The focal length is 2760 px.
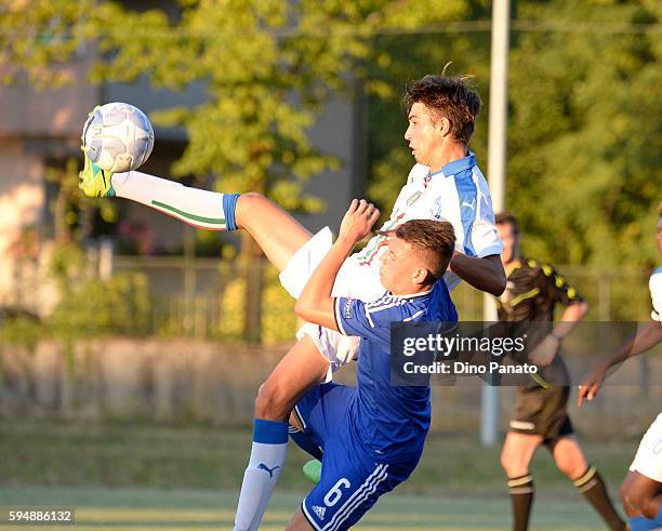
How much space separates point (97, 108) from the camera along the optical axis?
1469cm

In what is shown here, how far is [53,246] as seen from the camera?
138 ft

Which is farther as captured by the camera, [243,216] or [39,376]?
[39,376]

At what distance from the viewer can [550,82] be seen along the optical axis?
153 feet

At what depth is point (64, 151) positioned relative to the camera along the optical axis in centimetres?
4616

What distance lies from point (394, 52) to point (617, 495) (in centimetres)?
1972

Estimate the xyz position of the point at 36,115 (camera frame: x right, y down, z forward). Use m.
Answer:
(-4.88, -2.49, 45.69)

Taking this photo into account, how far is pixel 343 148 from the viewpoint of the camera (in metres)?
50.1

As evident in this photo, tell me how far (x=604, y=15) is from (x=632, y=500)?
3049 cm

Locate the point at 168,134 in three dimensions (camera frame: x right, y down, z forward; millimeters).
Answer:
(-2792, -2245, 47281)

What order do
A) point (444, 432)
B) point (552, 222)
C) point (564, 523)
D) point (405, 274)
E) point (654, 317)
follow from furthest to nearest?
1. point (552, 222)
2. point (444, 432)
3. point (564, 523)
4. point (654, 317)
5. point (405, 274)

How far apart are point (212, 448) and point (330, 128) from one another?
17.5m

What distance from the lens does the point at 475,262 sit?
1258 cm

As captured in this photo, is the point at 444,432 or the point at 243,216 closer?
the point at 243,216

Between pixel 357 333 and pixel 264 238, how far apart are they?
1.79m

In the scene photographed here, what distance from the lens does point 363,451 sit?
12508mm

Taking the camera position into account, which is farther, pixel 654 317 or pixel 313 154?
pixel 313 154

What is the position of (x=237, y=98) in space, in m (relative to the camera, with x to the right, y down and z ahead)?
(-1.32, -2.35, 38.84)

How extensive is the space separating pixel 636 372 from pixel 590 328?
183cm

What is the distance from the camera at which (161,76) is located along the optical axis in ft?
128

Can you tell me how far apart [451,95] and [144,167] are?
117 ft

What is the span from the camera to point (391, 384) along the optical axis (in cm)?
1226

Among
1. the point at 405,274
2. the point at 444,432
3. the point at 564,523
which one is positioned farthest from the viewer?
the point at 444,432
